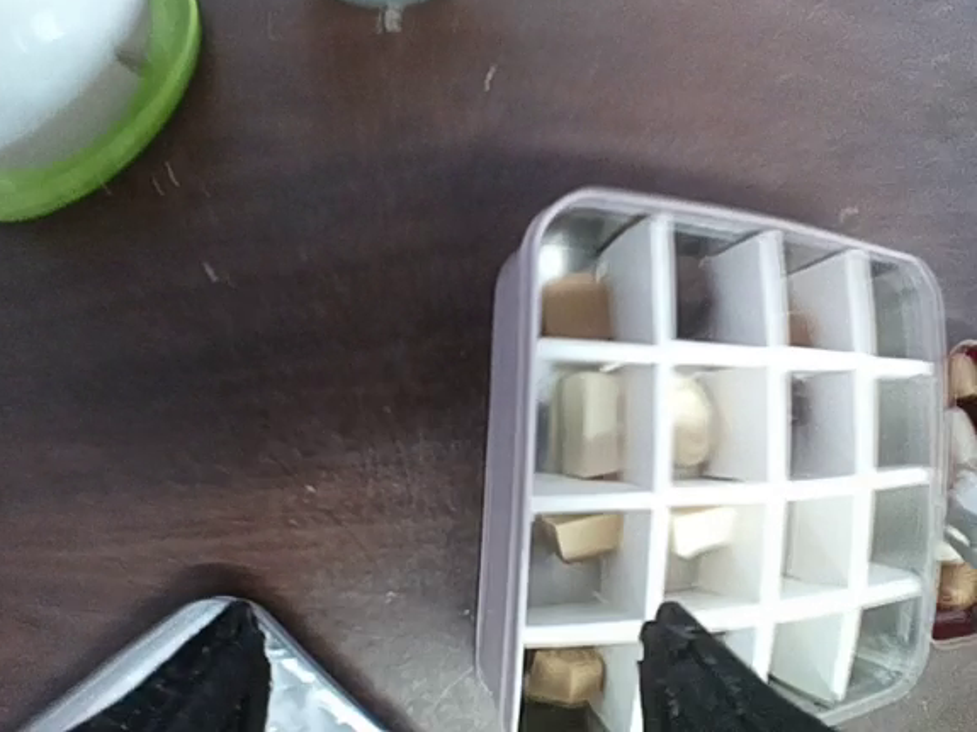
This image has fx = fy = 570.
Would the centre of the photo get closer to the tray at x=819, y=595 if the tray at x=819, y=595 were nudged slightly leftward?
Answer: yes
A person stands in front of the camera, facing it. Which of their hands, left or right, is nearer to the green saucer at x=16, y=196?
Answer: right
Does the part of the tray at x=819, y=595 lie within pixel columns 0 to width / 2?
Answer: no
